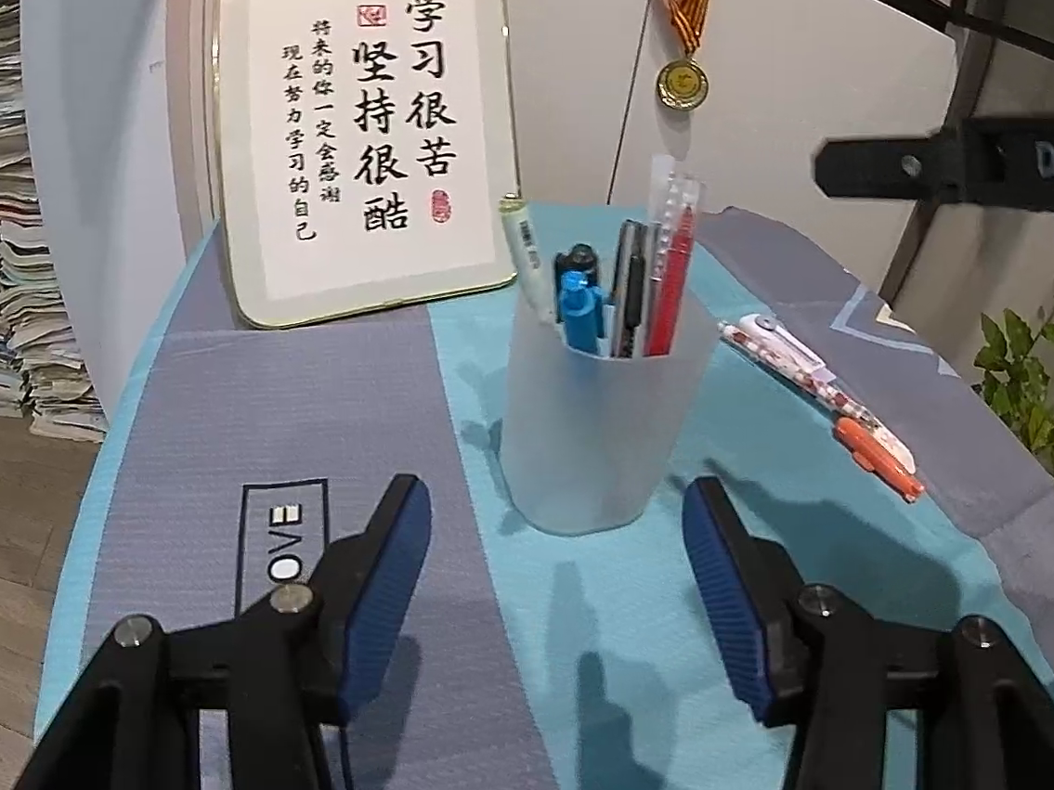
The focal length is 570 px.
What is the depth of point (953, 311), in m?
0.821
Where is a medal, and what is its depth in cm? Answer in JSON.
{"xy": [682, 84], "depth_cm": 62.2}
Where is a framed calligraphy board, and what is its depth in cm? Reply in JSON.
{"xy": [362, 62], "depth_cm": 29.6}
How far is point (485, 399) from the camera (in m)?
0.289
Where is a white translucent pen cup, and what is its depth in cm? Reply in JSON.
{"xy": [589, 432], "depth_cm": 19.2}
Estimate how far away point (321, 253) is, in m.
0.306
